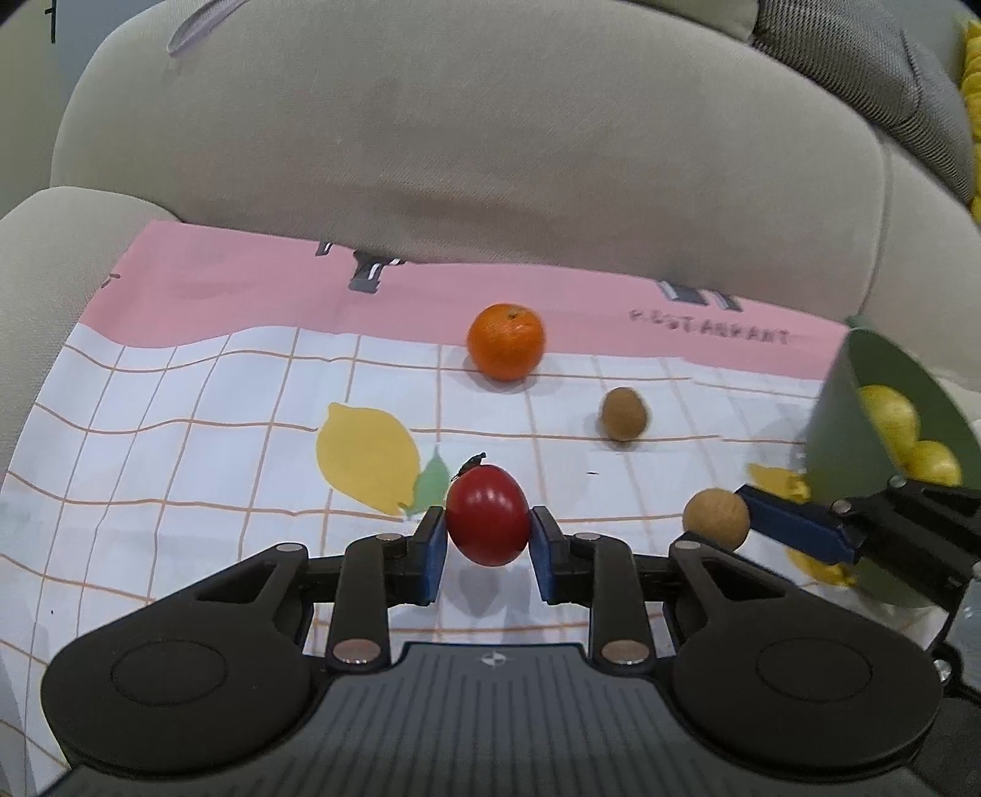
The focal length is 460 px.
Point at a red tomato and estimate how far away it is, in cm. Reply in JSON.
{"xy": [488, 518], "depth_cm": 13.8}
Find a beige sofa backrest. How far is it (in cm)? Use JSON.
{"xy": [584, 133], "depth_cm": 32.3}
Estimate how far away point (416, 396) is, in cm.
23.9
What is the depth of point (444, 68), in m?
0.291
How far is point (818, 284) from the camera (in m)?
0.399
